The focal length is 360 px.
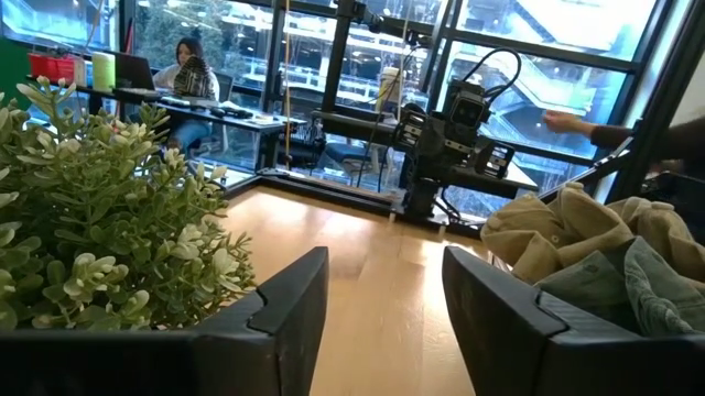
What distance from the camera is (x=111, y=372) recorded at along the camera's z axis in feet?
0.114

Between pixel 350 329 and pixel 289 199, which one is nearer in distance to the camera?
pixel 350 329

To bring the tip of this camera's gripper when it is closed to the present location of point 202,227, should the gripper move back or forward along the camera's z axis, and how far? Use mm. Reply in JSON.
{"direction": "forward", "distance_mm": 55}

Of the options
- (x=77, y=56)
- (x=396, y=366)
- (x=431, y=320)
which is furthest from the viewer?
(x=77, y=56)

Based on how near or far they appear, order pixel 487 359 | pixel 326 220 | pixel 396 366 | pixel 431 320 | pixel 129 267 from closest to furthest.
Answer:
1. pixel 487 359
2. pixel 129 267
3. pixel 396 366
4. pixel 431 320
5. pixel 326 220

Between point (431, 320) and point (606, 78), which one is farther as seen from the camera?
point (606, 78)

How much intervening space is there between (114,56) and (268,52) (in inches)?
62.42

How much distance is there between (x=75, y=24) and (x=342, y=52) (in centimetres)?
299.7

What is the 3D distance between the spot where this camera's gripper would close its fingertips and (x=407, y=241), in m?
0.563

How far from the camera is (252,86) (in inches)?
149.36

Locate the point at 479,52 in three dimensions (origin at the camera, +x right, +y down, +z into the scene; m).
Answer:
(1.227, -1.480, 3.508)

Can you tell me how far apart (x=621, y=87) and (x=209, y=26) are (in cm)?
410.1

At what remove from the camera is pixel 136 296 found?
127 mm

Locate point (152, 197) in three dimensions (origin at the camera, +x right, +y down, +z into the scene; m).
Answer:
(-0.089, -0.002, 0.156)

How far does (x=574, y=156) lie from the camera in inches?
137.07

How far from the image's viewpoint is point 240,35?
3681 mm

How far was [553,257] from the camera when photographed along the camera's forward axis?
0.997 feet

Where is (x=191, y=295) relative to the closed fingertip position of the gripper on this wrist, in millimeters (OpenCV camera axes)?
(-78, 20, 38)

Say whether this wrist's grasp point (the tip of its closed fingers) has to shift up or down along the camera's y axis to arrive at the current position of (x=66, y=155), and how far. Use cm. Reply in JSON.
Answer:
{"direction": "up", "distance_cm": 3.7}

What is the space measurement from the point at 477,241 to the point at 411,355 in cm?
42.8

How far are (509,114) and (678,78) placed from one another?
319.0cm

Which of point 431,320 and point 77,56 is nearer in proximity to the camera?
point 431,320

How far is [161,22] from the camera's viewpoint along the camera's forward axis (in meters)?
3.642

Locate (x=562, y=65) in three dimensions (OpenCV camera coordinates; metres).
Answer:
(1.976, -1.304, 3.379)

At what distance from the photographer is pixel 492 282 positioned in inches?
3.12

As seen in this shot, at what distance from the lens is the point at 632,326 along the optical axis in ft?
0.717

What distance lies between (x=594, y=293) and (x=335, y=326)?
0.250 m
